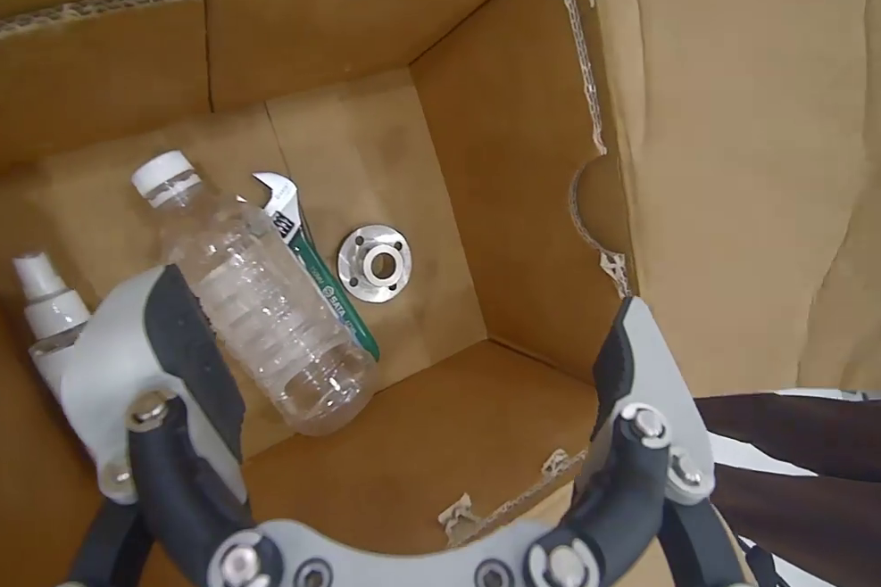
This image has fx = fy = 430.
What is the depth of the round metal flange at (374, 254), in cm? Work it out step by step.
Real span ≈ 5.3 cm
Edge pixels: (374, 225), (374, 302)
Span in the image = 302 - 225 = 77 px
Depth = focal length * real span / span in the image = 430 * 5.3 / 77 = 29.6 cm
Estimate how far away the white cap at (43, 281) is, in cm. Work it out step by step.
Real span ≈ 4.2 cm
Edge pixels: (32, 253), (63, 330)
Span in the image = sqrt((63 - 32)^2 + (330 - 253)^2) = 83 px
Depth = focal length * real span / span in the image = 430 * 4.2 / 83 = 21.8 cm
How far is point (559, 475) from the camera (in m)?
0.207
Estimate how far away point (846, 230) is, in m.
0.168
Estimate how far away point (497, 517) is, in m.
0.196
